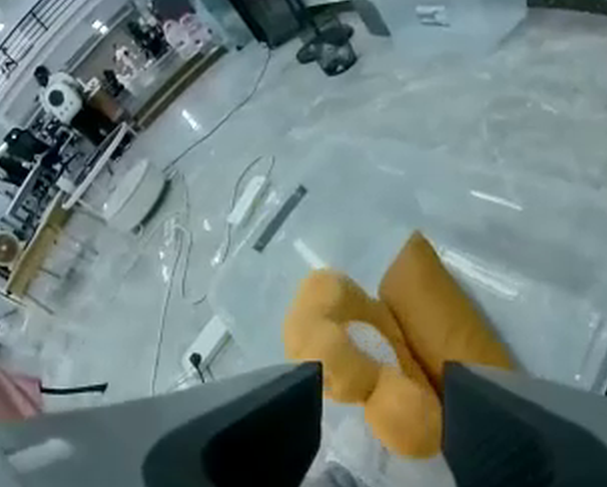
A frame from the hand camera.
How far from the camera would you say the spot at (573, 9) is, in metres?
I'd estimate 0.71m.

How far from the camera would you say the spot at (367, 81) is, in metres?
I'd estimate 1.25m.

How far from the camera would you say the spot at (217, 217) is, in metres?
I'd estimate 1.37m.

